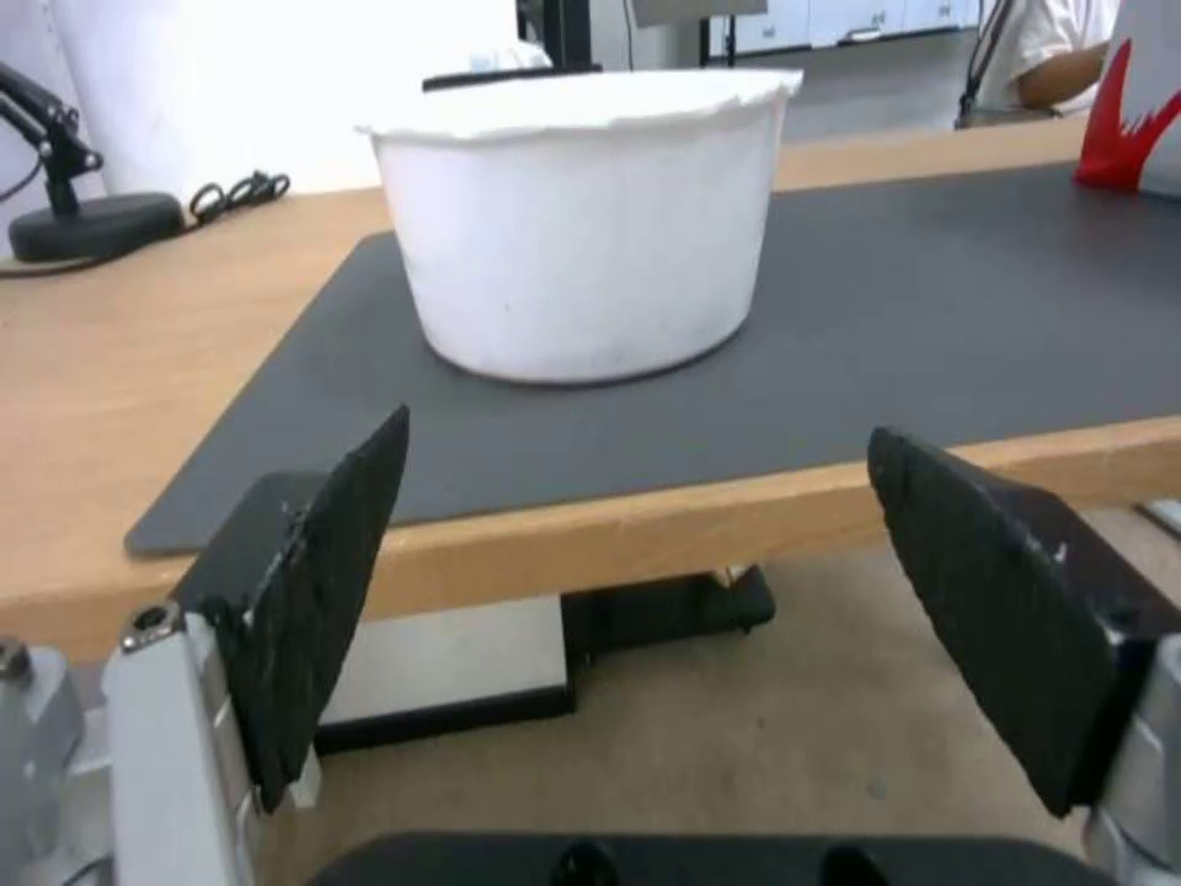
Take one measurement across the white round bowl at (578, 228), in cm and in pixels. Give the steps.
Real size: about 17.9 cm
Endpoints: (398, 244), (766, 213)
Apparent size = sqrt((766 - 398)^2 + (244 - 213)^2) = 369 px
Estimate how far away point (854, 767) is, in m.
1.028
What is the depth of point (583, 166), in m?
0.237
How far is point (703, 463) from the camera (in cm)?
24.1
